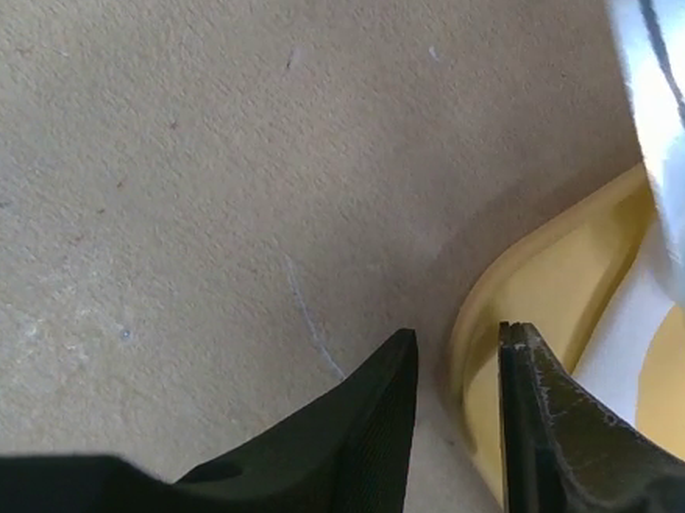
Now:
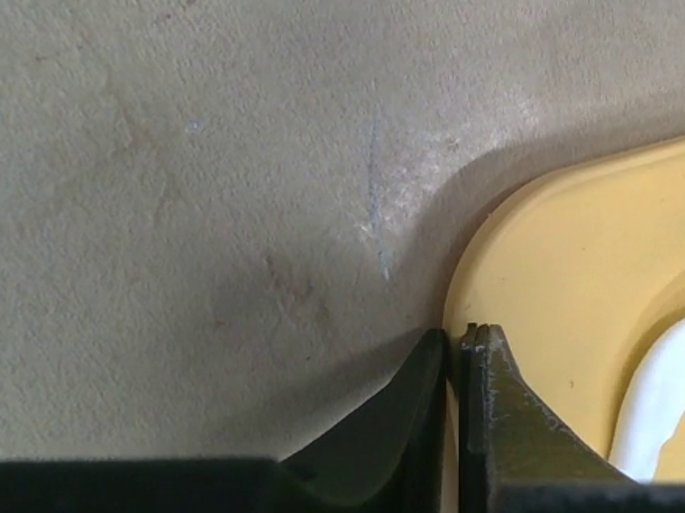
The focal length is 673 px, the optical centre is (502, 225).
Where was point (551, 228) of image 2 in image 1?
[512, 304]
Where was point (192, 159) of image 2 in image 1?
[134, 361]
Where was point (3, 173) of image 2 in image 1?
out of view
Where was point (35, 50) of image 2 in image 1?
out of view
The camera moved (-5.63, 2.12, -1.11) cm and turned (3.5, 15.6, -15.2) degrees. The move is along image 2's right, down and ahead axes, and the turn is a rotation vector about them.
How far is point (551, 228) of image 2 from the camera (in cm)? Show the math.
Same point in image 1: (512, 304)
Lens distortion: small
With the camera's turn undone = (512, 304) rotated by (-3.5, -15.6, 15.2) degrees = (298, 324)
Parallax in x = 298 - 551 = -253 px
Pixels from centre = 298 - 502 = -204 px
Depth = (focal length * move right - pixels from centre * move ahead) / parallax = (673 * (-5.63) - (-204) * (-1.11)) / (-253) = (-3788.99 - 226.44) / (-253) = -4015.43 / (-253) = 15.9 cm
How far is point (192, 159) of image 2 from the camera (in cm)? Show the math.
Same point in image 1: (134, 361)
Lens distortion: small
With the camera's turn undone = (134, 361) rotated by (-3.5, -15.6, 15.2) degrees = (-197, 286)
Parallax in x = -197 - 192 = -389 px
Pixels from centre = -197 - 502 = -699 px
Depth = (focal length * move right - pixels from centre * move ahead) / parallax = (673 * (-5.63) - (-699) * (-1.11)) / (-389) = (-3788.99 - 775.89) / (-389) = -4564.88 / (-389) = 11.7 cm
